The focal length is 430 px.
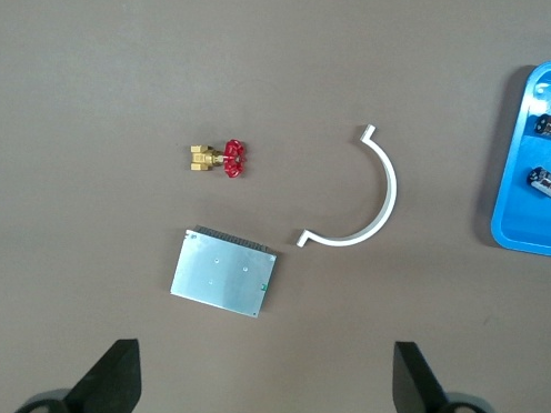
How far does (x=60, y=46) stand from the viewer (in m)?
0.600

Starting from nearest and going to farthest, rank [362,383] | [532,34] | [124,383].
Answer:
[124,383], [532,34], [362,383]

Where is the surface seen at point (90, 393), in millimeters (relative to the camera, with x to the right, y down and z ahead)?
(-50, 51, 118)

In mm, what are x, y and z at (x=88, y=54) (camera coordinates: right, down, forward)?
(-259, -210, 601)

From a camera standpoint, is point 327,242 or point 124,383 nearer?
point 124,383

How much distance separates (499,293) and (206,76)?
21.41 inches

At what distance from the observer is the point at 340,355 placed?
0.671 meters

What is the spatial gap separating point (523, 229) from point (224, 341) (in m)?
0.484

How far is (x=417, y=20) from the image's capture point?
57.8cm

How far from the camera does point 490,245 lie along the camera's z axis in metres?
0.632

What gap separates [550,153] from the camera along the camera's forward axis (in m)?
0.602

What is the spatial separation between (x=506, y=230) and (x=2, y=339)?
786mm

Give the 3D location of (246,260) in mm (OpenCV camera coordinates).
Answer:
(-41, 76, 609)

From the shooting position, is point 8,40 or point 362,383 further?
point 362,383

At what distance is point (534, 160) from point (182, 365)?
615 mm

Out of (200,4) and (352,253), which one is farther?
(352,253)

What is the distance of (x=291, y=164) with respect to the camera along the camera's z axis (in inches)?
24.41

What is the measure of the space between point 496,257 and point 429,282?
0.352ft

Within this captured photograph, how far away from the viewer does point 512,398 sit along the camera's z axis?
676mm

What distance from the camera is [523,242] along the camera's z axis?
601mm

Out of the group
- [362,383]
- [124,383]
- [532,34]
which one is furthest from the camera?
[362,383]

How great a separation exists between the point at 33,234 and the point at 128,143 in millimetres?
200

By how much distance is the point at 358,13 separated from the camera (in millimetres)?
579
